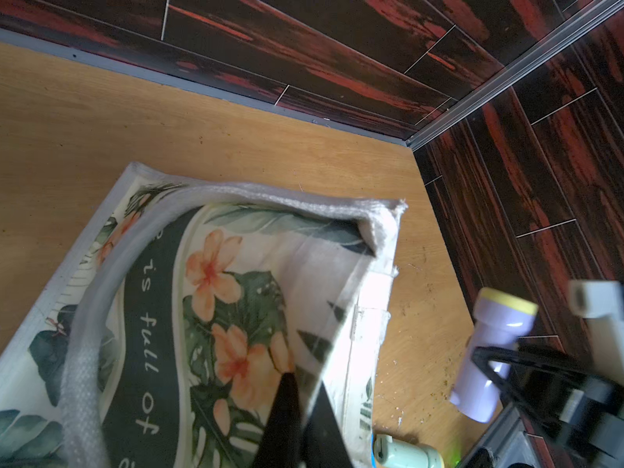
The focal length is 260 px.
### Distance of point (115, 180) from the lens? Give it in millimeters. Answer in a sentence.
Looking through the camera, point (115, 180) is about 319 millimetres away.

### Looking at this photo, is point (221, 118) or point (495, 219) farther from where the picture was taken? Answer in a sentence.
From the camera's viewpoint, the farther of point (221, 118) and point (495, 219) is point (495, 219).

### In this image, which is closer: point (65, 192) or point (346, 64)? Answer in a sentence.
In the depth comparison of point (65, 192) and point (346, 64), the closer one is point (65, 192).

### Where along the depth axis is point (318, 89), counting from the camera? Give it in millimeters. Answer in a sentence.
The estimated depth of point (318, 89) from the camera is 564 millimetres.

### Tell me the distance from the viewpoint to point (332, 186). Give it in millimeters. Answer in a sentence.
The photo places point (332, 186) at a depth of 574 millimetres.

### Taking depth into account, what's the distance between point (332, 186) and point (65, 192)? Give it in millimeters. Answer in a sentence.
The segment joining point (332, 186) and point (65, 192) has a length of 441 millimetres.

